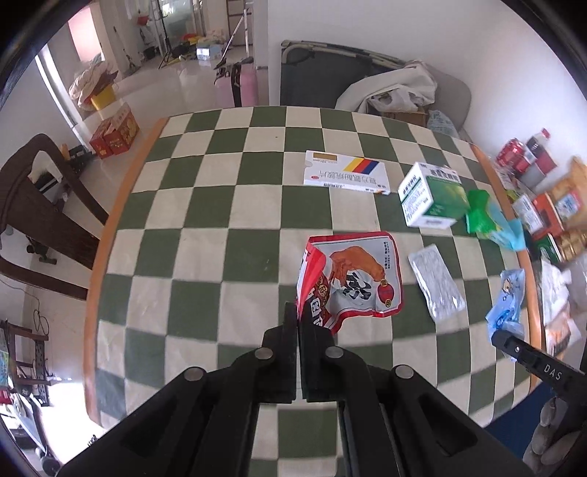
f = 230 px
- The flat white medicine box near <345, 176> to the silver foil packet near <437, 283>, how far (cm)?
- 25cm.
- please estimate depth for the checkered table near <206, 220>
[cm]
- 34cm.
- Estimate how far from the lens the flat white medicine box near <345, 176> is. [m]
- 0.39m.
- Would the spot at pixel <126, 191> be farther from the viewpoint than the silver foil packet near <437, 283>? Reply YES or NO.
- YES.
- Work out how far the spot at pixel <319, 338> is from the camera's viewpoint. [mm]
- 92mm.
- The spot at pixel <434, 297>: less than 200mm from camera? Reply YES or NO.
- NO.
